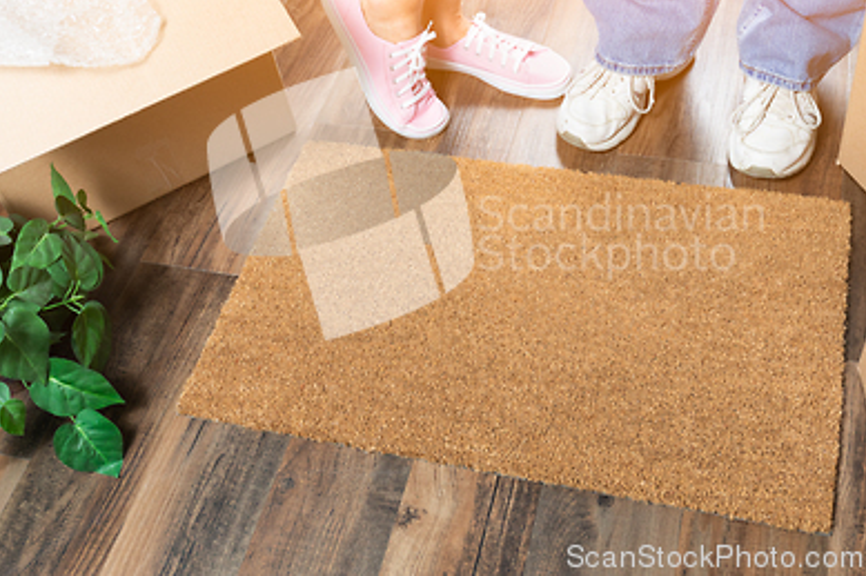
To grasp the white sneaker at (773, 130), the gripper must open about 0.1 m.
In the comparison of the blank door mat at (546, 330) and the green leaf at (72, 390), the larger is the blank door mat.
Seen from the camera, the pink sneaker at (384, 63) lies at a depth of 1.5 m.
In camera coordinates, the green leaf at (72, 390) has a depth of 1.2 m.
